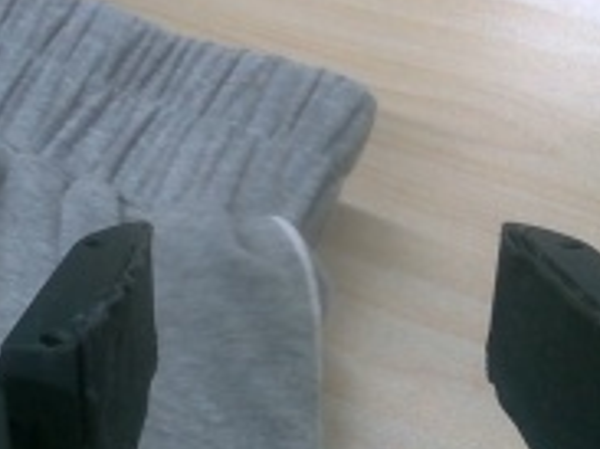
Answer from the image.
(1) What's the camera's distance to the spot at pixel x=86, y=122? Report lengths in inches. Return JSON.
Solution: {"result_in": 7.0}
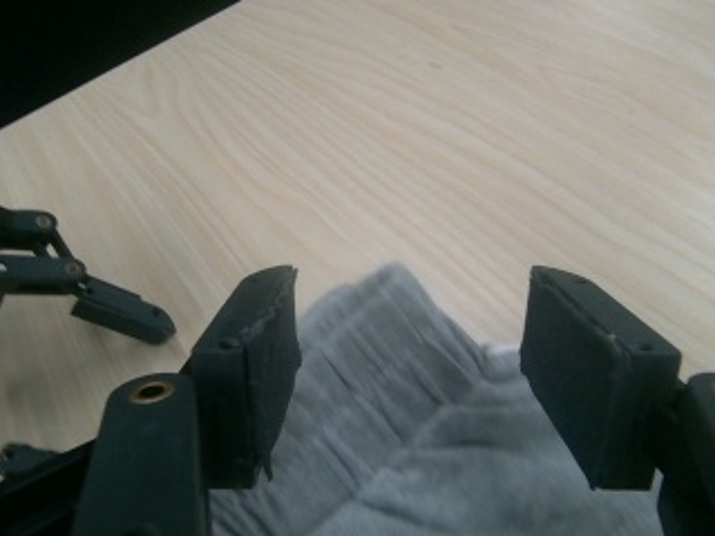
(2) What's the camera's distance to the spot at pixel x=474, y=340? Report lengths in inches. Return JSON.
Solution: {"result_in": 7.9}
